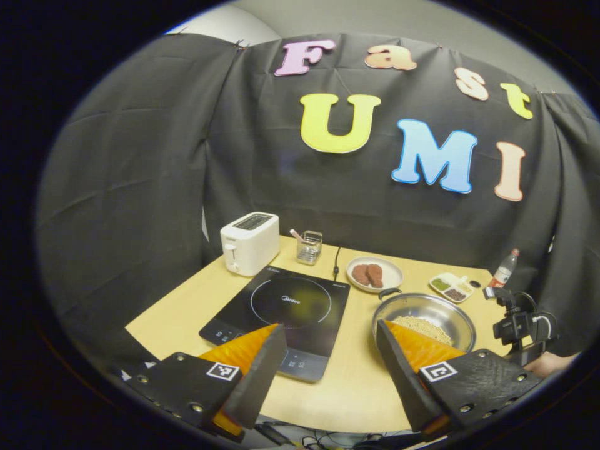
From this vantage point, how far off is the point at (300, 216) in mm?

941 mm

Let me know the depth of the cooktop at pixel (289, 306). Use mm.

460 mm

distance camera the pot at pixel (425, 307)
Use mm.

429 mm

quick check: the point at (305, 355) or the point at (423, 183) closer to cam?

the point at (305, 355)

